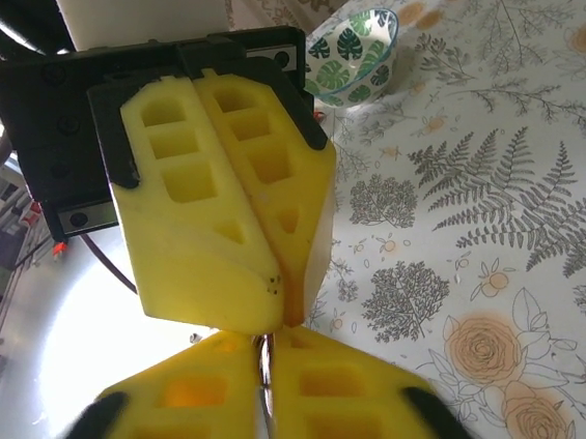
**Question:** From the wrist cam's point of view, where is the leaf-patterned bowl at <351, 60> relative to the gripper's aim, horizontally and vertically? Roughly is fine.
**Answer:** right 109 millimetres and up 11 millimetres

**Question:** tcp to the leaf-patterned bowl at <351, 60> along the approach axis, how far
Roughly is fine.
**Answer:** ~414 millimetres

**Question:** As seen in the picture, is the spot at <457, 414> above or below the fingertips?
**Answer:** below

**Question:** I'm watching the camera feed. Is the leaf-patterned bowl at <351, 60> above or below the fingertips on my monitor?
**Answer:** above

